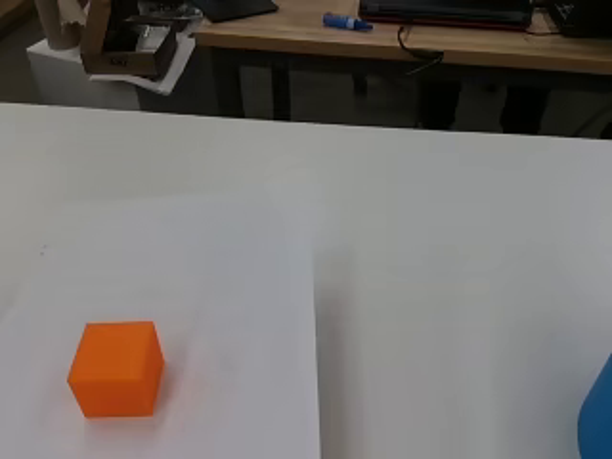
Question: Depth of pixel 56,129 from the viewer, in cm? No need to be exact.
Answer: 77

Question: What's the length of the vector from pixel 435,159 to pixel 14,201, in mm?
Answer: 491

